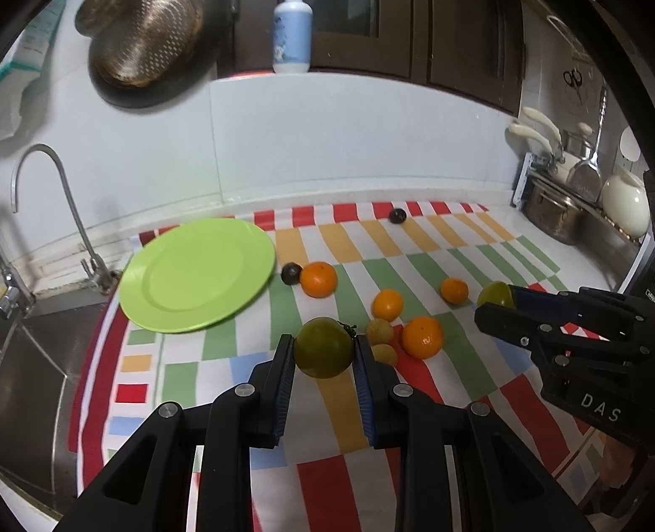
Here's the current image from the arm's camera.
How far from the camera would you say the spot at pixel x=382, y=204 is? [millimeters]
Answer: 461 mm
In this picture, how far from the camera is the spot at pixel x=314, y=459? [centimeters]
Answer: 15 cm
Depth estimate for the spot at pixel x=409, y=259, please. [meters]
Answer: 0.35 m
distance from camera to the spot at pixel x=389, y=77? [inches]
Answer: 16 in
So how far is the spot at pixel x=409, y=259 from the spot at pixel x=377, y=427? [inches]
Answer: 12 in
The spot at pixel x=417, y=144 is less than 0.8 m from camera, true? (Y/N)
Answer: Y
